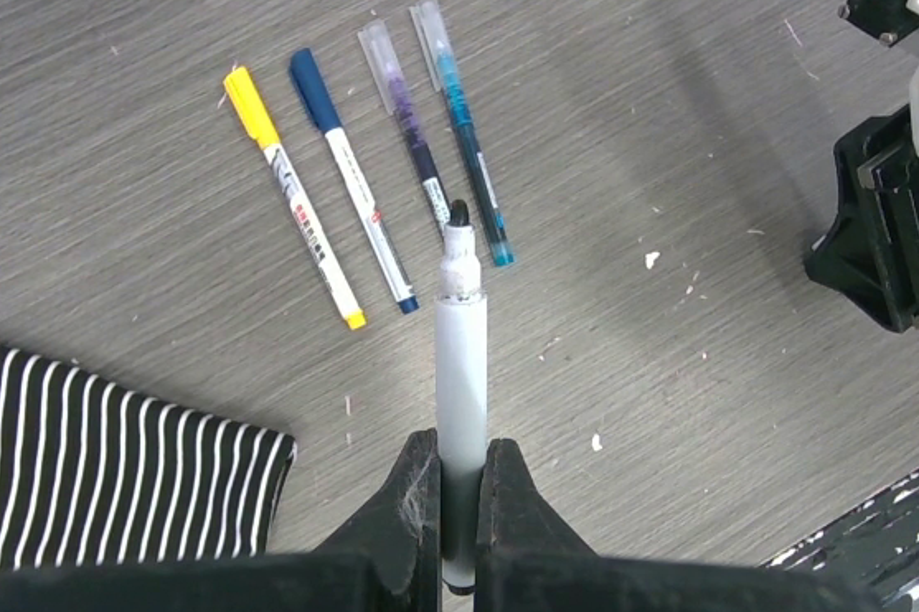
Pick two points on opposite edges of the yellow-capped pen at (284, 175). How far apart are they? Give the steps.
Physical size ≈ 13.9 cm
Edges: (232, 71), (360, 326)
Apparent size = √((360 − 232)² + (326 − 71)²) = 285 px
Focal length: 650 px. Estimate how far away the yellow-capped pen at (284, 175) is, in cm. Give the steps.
Depth = focal length × physical size ÷ apparent size = 650 × 13.9 ÷ 285 = 31.7 cm
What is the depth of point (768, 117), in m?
0.36
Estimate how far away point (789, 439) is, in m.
0.38
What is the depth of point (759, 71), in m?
0.36
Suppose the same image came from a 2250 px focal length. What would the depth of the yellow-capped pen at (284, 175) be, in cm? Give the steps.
Depth = focal length × physical size ÷ apparent size = 2250 × 13.9 ÷ 285 = 109.7 cm
